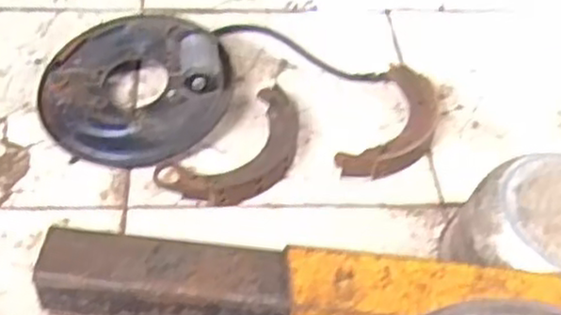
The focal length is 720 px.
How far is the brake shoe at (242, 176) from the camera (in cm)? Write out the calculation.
Opposite edges: (162, 188), (289, 96)
Actual span parallel to the image plane ≈ 20.7 cm
Span in pixels = √((289 − 162)² + (188 − 96)²) = 157 px
Distance = focal length × actual span / span in pixels = 720 × 20.7 / 157 = 94.9 cm
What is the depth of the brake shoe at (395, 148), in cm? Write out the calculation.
Opposite edges: (409, 67), (342, 176)
Actual span parallel to the image plane ≈ 17.6 cm
Span in pixels = √((409 − 342)² + (176 − 67)²) = 128 px
Distance = focal length × actual span / span in pixels = 720 × 17.6 / 128 = 99.0 cm
